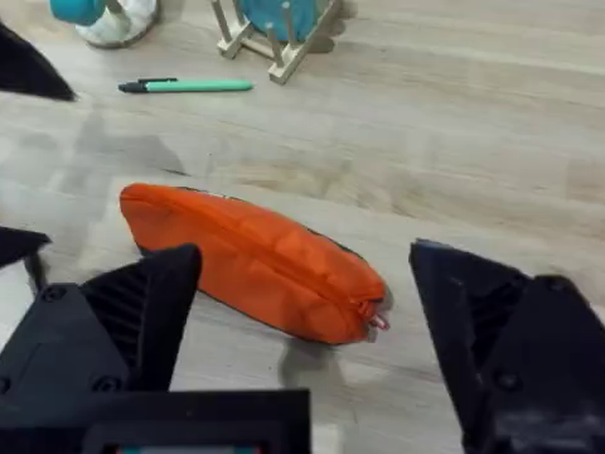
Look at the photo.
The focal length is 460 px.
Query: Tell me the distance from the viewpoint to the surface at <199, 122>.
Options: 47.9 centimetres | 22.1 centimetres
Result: 47.9 centimetres
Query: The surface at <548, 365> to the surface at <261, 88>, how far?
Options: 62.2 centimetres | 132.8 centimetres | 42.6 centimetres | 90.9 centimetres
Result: 42.6 centimetres
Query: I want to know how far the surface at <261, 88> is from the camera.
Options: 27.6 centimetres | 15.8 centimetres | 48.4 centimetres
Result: 48.4 centimetres
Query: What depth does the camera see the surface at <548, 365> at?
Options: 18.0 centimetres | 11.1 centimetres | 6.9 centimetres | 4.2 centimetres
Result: 11.1 centimetres
